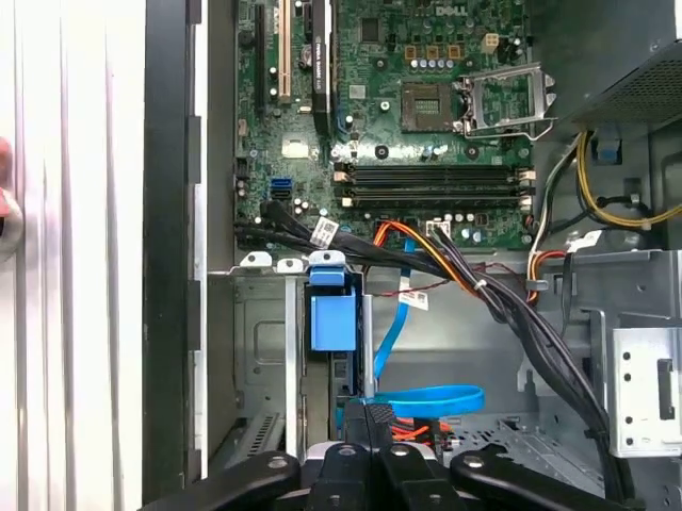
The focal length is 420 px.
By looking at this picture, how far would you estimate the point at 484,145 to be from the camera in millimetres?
350

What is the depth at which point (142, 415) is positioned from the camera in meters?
0.185

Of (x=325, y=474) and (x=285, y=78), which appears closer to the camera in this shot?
(x=325, y=474)

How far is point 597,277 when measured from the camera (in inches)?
10.45

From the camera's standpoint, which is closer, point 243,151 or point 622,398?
point 622,398

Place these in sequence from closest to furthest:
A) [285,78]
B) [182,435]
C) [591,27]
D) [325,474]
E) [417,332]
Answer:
[325,474] → [182,435] → [591,27] → [285,78] → [417,332]

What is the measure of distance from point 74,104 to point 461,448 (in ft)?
1.411

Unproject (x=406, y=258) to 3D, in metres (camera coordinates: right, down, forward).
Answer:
(0.046, -0.001, 0.286)

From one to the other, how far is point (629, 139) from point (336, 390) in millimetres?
338

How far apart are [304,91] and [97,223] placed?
21.1cm

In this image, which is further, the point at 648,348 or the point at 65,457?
the point at 65,457

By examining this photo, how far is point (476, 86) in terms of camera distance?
347 millimetres

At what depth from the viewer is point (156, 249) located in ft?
0.614

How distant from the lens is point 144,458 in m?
0.183

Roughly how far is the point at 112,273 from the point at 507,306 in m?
0.319

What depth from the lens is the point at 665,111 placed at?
30.1 cm

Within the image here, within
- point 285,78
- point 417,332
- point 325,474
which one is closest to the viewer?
point 325,474

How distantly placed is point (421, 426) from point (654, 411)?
0.360 ft

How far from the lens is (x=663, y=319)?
209 mm

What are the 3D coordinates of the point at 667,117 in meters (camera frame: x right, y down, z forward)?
(0.246, -0.107, 0.312)

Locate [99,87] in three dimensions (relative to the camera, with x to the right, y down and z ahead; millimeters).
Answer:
(-210, -152, 368)

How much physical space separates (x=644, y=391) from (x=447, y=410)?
9.3 centimetres

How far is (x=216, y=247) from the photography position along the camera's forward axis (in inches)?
11.15
